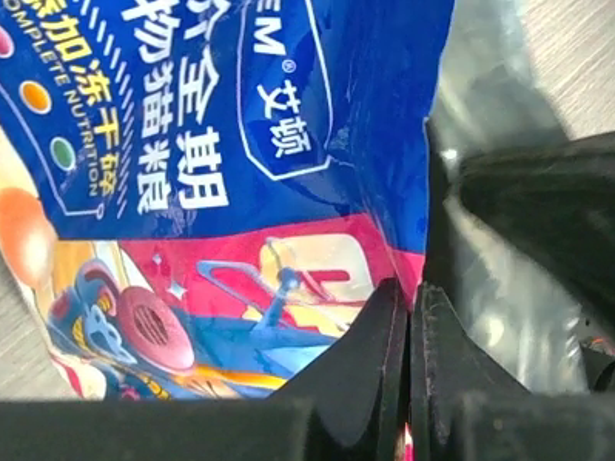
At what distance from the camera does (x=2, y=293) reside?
1.254 feet

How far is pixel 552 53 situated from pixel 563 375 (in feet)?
1.441

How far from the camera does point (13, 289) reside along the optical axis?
15.10 inches

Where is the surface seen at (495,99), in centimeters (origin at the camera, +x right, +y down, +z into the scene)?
(4.3, -3.0, 14.7)

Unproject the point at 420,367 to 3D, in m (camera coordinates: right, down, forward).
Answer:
(0.016, 0.019, 0.092)

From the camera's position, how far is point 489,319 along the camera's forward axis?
16.1 centimetres

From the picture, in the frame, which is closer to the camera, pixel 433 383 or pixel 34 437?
pixel 34 437

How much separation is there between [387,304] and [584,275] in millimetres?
53

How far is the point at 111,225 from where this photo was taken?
0.230 meters

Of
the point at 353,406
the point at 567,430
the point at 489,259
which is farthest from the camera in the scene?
the point at 489,259

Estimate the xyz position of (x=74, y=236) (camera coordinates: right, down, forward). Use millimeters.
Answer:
(-83, 2, 259)

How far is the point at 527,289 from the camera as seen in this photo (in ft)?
0.524

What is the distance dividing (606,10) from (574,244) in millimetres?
508

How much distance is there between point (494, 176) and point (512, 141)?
0.011 m

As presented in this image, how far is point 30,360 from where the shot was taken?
39.1 cm

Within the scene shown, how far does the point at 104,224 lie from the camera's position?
0.770 feet

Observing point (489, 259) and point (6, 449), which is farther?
point (489, 259)

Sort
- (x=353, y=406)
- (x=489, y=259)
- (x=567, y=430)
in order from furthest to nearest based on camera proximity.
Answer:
(x=489, y=259) > (x=353, y=406) > (x=567, y=430)

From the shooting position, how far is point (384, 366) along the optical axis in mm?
92

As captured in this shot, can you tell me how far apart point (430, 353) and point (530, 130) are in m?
0.076

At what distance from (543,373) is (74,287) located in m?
0.184

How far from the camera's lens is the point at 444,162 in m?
0.156

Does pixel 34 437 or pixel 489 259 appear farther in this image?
pixel 489 259
